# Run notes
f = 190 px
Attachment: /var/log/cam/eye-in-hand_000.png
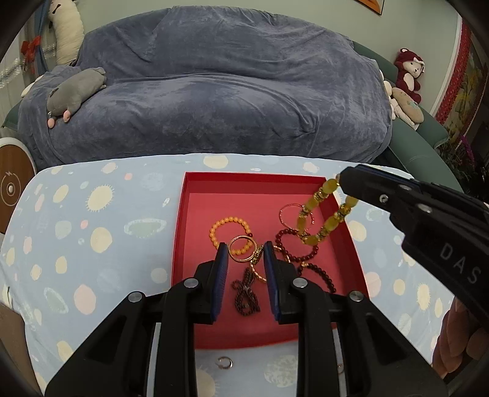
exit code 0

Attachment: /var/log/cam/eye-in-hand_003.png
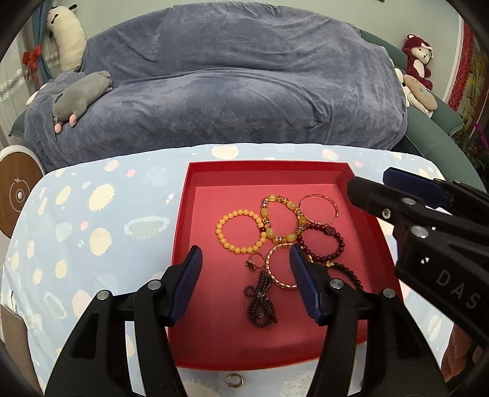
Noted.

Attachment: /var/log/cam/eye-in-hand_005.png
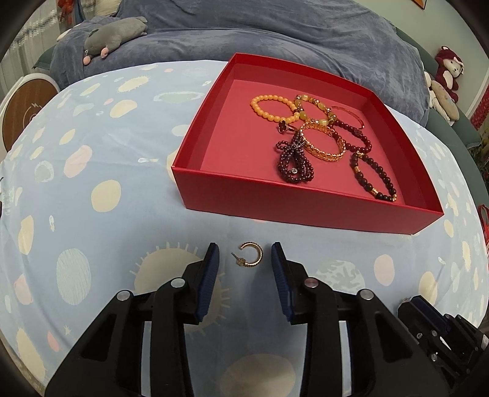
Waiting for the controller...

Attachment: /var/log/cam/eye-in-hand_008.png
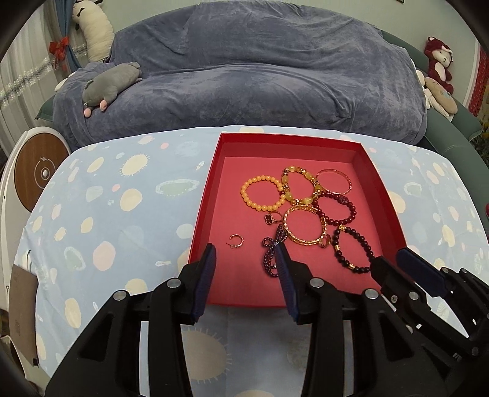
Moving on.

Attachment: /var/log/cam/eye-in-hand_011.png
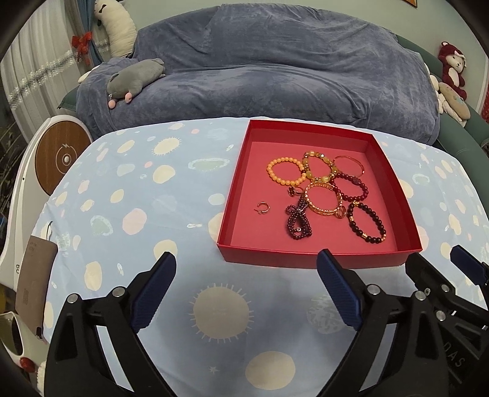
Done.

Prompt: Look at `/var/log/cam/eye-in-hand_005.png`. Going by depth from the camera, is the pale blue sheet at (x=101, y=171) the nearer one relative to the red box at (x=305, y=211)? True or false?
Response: False

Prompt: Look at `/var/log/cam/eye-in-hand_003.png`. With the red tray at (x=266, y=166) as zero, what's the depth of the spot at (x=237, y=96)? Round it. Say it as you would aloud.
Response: Sixteen inches

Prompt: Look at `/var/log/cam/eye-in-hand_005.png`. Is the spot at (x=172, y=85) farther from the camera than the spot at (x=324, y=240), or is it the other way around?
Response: The spot at (x=172, y=85)

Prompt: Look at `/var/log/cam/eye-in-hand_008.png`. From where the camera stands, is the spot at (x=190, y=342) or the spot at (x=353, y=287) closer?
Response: The spot at (x=190, y=342)

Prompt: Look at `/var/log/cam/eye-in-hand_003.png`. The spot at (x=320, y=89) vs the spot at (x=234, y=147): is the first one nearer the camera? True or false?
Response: False

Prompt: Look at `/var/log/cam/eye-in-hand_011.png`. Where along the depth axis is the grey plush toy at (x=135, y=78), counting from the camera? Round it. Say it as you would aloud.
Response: Thirty inches

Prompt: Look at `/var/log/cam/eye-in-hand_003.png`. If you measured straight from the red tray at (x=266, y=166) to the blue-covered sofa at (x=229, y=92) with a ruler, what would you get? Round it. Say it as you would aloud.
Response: Twenty-two inches

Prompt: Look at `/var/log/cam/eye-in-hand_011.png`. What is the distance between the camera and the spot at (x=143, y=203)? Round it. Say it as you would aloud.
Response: Eleven inches

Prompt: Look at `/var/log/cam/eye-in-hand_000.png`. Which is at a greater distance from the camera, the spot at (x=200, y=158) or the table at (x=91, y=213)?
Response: The spot at (x=200, y=158)

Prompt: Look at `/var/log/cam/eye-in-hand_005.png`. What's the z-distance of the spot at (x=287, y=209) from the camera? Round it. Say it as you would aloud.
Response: Five inches

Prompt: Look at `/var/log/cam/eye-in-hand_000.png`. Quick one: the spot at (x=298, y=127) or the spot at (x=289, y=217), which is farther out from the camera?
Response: The spot at (x=298, y=127)

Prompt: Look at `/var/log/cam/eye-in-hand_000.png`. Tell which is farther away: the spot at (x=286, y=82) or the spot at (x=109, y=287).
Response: The spot at (x=286, y=82)

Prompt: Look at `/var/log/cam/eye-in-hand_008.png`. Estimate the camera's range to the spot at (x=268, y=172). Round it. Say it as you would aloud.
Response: Twelve inches

